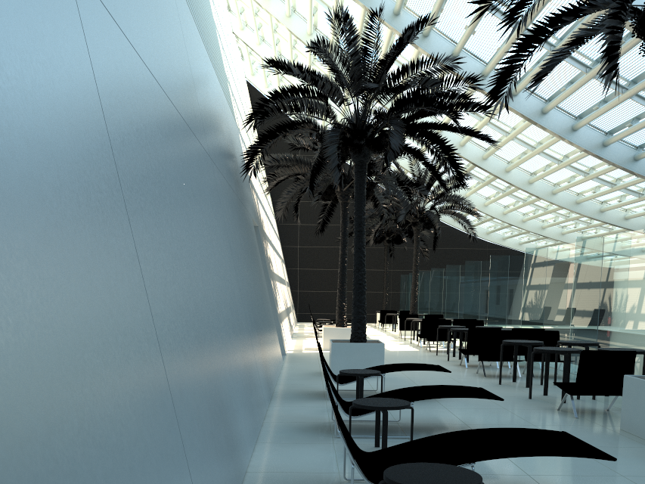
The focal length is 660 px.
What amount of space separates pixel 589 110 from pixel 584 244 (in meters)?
7.48

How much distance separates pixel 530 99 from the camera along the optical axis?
759 inches

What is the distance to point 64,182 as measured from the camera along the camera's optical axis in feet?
8.60

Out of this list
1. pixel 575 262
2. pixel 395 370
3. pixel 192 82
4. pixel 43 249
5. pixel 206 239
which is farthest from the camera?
pixel 575 262

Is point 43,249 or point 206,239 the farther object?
point 206,239

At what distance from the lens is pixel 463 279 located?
23156mm

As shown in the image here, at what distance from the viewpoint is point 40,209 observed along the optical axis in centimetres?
229

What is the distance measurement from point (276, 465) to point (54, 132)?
12.7ft

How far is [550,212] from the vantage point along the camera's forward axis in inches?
1100

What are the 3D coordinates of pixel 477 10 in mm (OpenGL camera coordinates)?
(1565, 2286, -7367)

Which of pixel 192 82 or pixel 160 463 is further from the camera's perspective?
pixel 192 82

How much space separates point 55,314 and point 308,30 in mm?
24164

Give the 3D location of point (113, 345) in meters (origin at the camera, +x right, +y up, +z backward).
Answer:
(-0.86, -0.42, -2.68)

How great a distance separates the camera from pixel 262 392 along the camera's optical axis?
27.5 ft

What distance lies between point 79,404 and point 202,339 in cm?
268

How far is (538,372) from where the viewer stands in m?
13.5

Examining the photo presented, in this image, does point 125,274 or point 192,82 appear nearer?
point 125,274

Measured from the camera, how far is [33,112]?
249 cm

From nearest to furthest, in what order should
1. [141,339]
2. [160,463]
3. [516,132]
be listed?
[160,463]
[141,339]
[516,132]

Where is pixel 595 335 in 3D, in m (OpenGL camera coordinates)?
(5.10, -1.73, -12.33)

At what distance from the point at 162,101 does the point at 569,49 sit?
5752 mm

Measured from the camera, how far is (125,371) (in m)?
2.74

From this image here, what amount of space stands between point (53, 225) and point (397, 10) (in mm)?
17973
